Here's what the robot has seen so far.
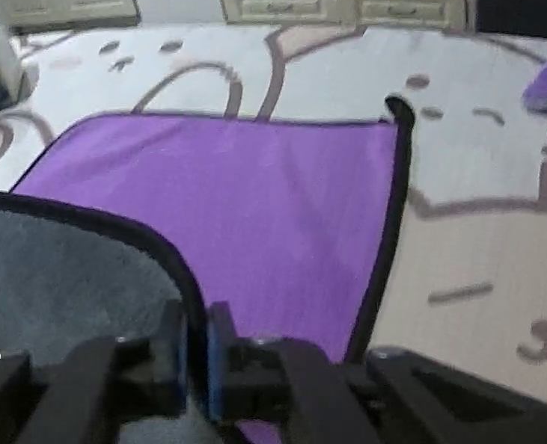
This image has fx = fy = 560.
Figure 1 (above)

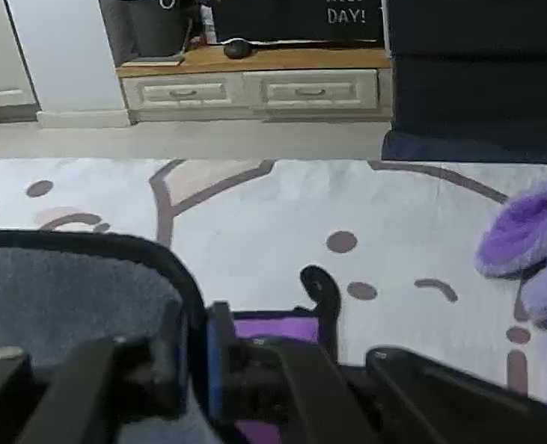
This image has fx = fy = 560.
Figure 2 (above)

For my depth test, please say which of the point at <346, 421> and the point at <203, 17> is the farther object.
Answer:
The point at <203, 17>.
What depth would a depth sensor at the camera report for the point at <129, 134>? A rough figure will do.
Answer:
2.09 m.
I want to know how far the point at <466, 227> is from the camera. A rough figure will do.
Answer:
0.35 m.
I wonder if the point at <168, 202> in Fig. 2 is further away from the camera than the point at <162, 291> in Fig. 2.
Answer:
Yes.
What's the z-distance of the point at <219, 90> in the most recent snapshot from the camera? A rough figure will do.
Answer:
2.00 m.
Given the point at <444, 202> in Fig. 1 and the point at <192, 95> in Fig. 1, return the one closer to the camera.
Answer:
The point at <444, 202> in Fig. 1.
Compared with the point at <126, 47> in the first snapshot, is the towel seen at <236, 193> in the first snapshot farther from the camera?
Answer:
No.
